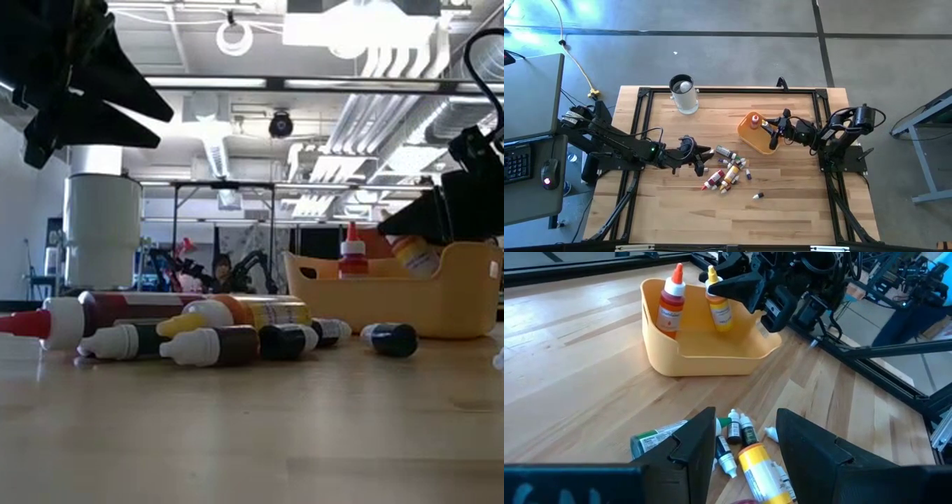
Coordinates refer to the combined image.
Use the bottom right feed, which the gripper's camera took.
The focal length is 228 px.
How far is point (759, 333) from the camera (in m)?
0.411
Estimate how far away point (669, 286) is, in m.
0.310
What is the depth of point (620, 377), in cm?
30.0
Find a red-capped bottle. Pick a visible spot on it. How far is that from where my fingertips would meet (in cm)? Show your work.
Where the fingertips would meet: at (750, 419), depth: about 11.0 cm
Red-capped bottle: at (671, 303), depth: about 32.3 cm
Forward = object depth - fingertip depth = 32.3 - 11.0 = 21.3 cm
Right of the fingertips: about -9.4 cm
Down from the fingertips: about -12.8 cm
Distance = sqrt(forward^2 + right^2 + down^2) = sqrt(21.3^2 + (-9.4)^2 + (-12.8)^2) = 26.6 cm
